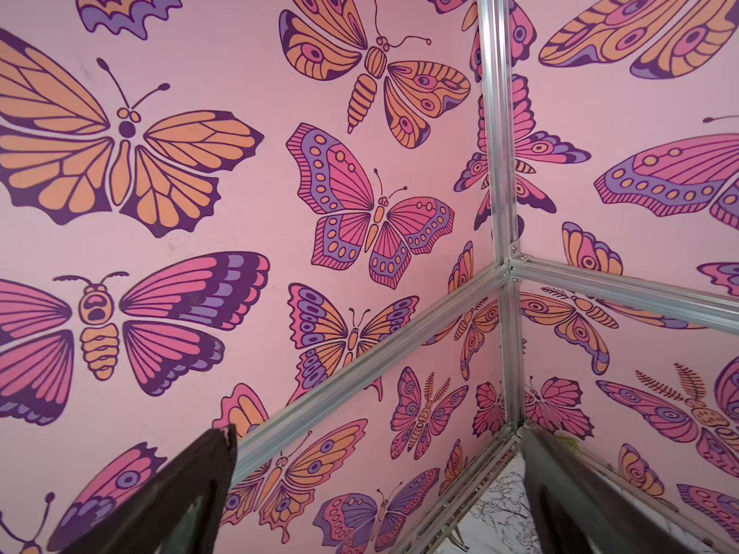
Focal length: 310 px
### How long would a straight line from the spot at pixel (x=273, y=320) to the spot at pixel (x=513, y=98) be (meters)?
0.486m

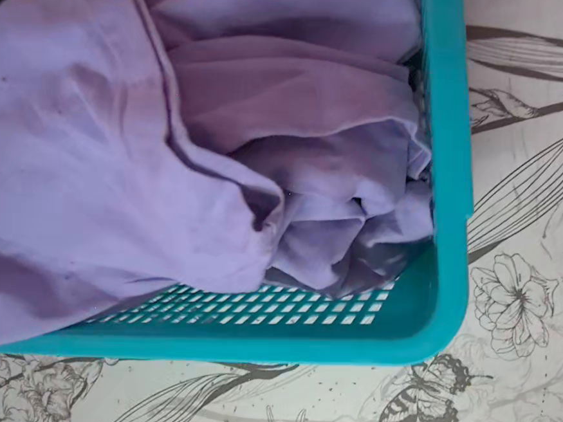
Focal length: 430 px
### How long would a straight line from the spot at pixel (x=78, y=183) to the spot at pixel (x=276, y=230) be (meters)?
0.124m

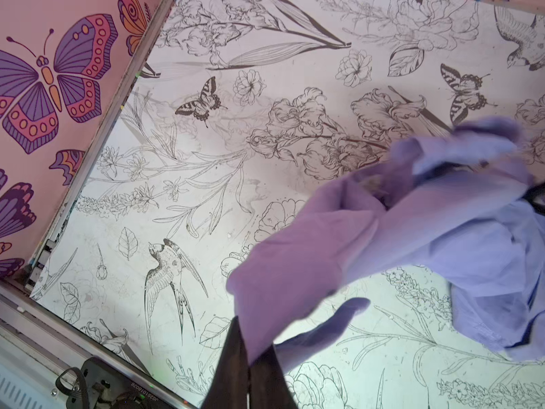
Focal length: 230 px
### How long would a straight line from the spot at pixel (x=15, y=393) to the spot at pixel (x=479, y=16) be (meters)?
0.907m

